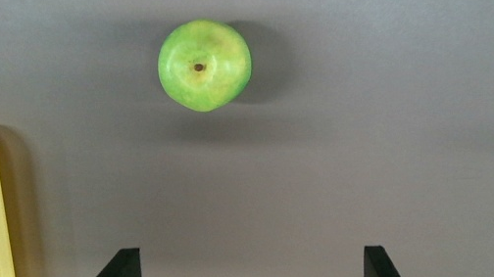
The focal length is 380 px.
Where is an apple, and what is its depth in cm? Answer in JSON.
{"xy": [204, 61], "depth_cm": 31.3}
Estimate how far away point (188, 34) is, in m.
0.310
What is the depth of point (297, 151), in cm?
39.7
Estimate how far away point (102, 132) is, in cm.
40.7
